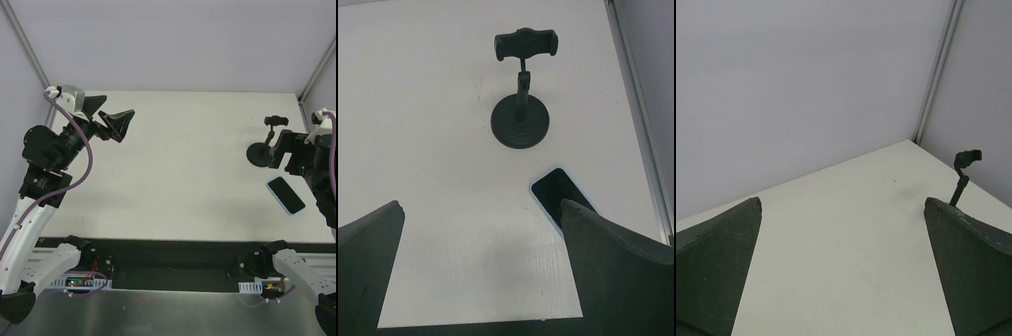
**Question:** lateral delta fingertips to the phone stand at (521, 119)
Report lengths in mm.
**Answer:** 71 to the right

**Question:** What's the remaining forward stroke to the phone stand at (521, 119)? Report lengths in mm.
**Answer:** 317

